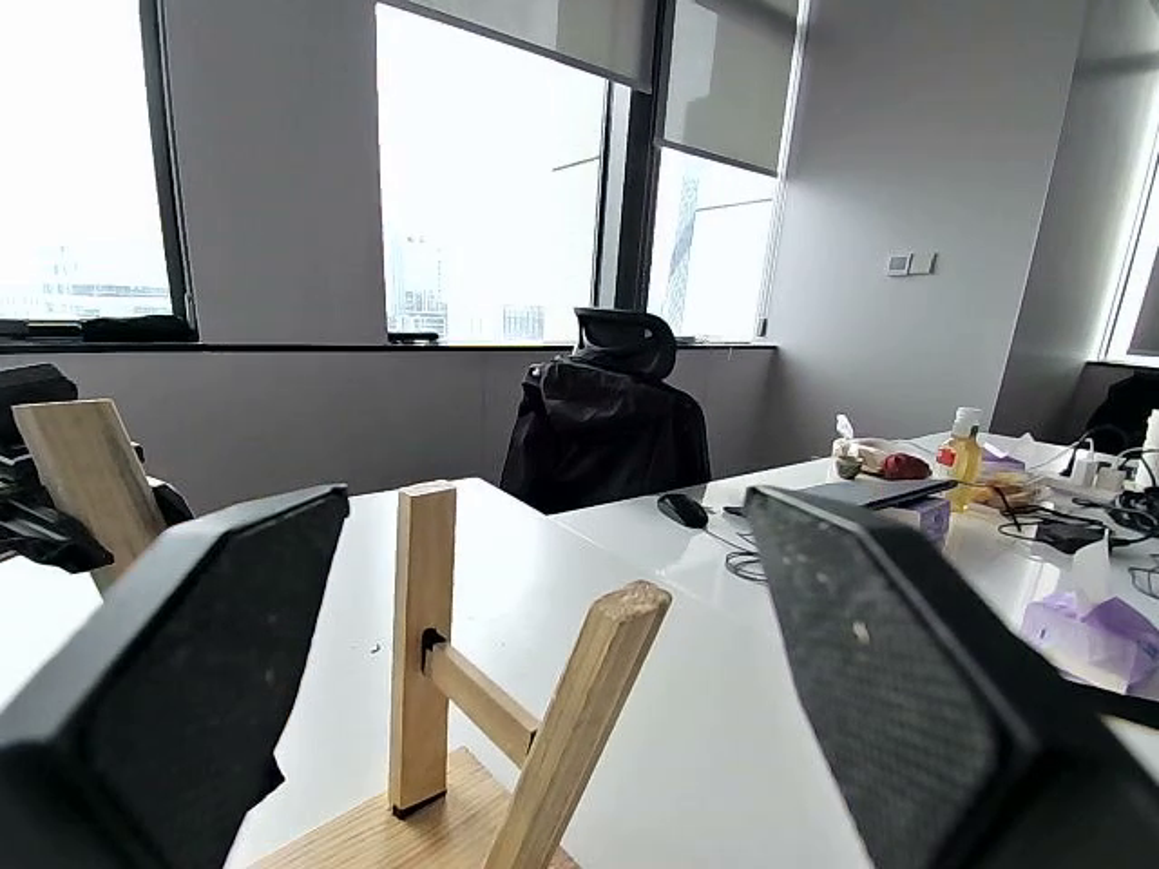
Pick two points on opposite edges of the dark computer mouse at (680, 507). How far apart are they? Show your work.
Actual size: about 9.0 cm
Edge pixels: (660, 498), (707, 521)
Size in the image = sqrt((707 - 660)^2 + (521 - 498)^2) = 52 px
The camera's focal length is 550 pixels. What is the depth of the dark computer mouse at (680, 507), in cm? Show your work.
Distance = focal length * actual size / size in the image = 550 * 9.0 / 52 = 95.2 cm
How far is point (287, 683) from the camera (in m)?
0.08
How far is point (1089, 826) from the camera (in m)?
0.04
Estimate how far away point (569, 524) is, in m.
0.90
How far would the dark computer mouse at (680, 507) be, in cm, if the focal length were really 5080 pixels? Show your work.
Distance = focal length * actual size / size in the image = 5080 * 9.0 / 52 = 879.2 cm
